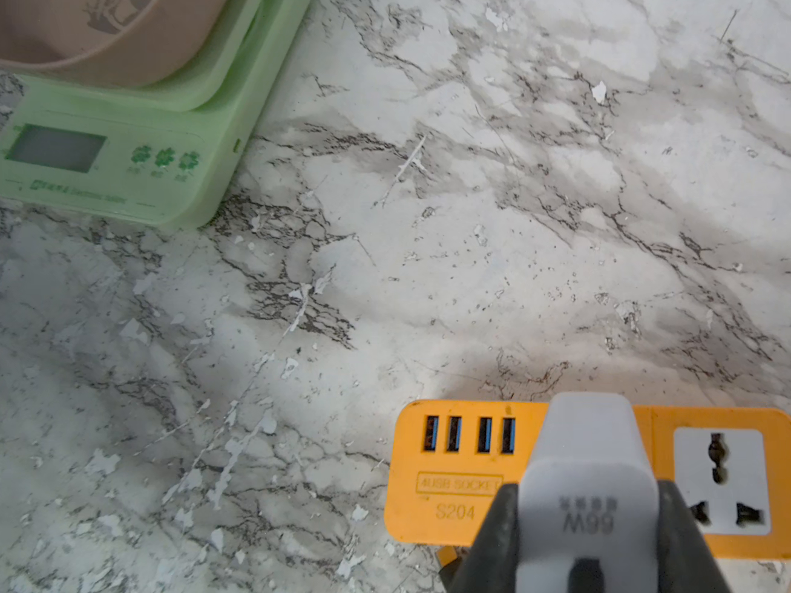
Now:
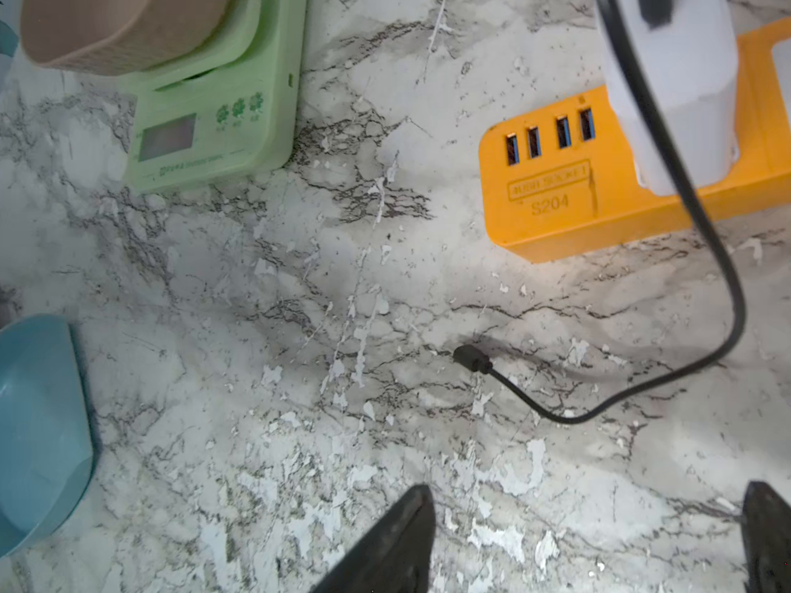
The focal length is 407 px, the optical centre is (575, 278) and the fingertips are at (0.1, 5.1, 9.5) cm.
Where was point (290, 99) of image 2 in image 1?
[230, 164]
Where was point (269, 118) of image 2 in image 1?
[199, 185]
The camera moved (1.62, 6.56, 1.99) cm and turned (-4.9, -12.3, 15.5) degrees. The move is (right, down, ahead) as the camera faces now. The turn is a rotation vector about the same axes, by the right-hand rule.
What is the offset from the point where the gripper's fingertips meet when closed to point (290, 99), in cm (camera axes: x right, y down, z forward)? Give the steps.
Same point in image 1: (230, 164)
Lens distortion: small
With the camera's turn undone = (230, 164) rotated by (4.9, 12.3, -15.5) degrees = (335, 220)
Parallax in y = 220 − 99 = 121 px
Pixels from centre = 220 − 278 = -58 px
Depth = (focal length × move down − pixels from centre × move ahead) / parallax = (407 × 6.56 − (-58) × 1.99) / 121 = (2669.92 − (-115.42)) / 121 = 2785.34 / 121 = 23.0 cm
Right of the camera ≈ -16.2 cm
Down from the camera ≈ -9.4 cm
From the fingertips = (right, down, depth) − fingertips = (-16.2, -9.4, 23.0) − (0.1, 5.1, 9.5) = (-16.3, -14.5, 13.5) cm
Between the fingers? no
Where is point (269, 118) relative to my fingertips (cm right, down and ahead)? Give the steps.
Same point in image 1: (199, 185)
Lens distortion: small
With the camera's turn undone = (199, 185) rotated by (4.9, 12.3, -15.5) degrees = (319, 245)
Parallax in y = 245 − 118 = 127 px
Pixels from centre = 245 − 278 = -33 px
Depth = (focal length × move down − pixels from centre × move ahead) / parallax = (407 × 6.56 − (-33) × 1.99) / 127 = (2669.92 − (-65.67)) / 127 = 2735.59 / 127 = 21.5 cm
Right of the camera ≈ -16.2 cm
Down from the camera ≈ -7.9 cm
From the fingertips = (right, down, depth) − fingertips = (-16.2, -7.9, 21.5) − (0.1, 5.1, 9.5) = (-16.3, -13.0, 12.0) cm
Between the fingers? no
